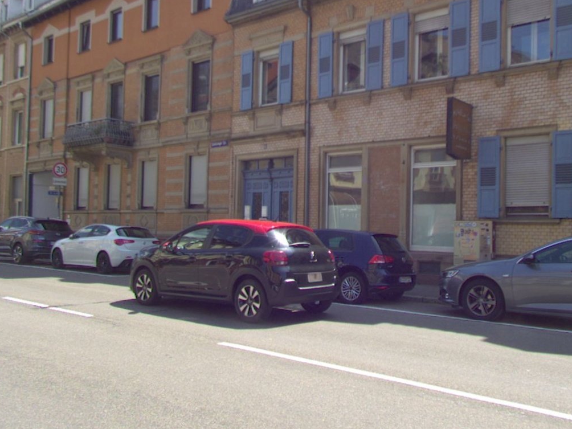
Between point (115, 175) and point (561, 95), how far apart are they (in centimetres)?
1741

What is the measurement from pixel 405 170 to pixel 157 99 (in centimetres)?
1136

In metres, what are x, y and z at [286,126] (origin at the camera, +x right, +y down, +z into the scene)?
(0.03, -2.56, 16.94)

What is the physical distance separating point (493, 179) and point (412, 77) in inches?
134

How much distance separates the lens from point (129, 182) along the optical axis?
22.5 metres

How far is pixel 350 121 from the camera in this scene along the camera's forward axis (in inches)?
611

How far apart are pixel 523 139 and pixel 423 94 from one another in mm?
2770

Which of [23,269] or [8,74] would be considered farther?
[8,74]

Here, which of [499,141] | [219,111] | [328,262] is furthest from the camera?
[219,111]

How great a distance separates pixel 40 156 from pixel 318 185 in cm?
1663

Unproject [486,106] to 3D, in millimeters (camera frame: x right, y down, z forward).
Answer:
(4672, -2434, 12975)

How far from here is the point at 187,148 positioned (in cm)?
2009

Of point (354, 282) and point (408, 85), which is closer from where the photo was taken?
point (354, 282)

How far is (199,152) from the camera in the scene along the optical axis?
64.6ft

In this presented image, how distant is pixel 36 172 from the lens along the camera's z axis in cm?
2771

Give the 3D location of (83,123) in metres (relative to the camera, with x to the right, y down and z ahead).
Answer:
(-8.87, -3.87, 25.39)

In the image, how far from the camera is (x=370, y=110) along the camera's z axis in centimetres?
1512

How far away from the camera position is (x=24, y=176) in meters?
28.0

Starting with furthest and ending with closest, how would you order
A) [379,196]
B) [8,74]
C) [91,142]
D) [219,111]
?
1. [8,74]
2. [91,142]
3. [219,111]
4. [379,196]

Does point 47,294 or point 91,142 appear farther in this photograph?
point 91,142

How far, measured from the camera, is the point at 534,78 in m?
12.2

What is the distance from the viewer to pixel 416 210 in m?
14.3

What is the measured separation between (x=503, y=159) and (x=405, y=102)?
117 inches
